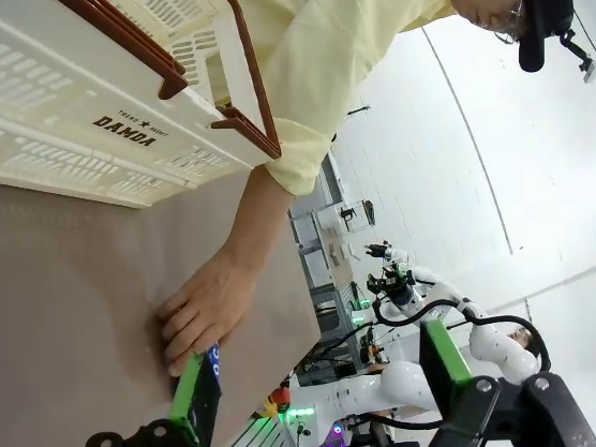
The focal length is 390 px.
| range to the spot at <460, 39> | 445.6 centimeters |
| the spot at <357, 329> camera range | 279.0 centimeters |
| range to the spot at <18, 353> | 24.7 centimeters |
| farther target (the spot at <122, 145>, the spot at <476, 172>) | the spot at <476, 172> |
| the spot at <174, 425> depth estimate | 9.5 centimeters |
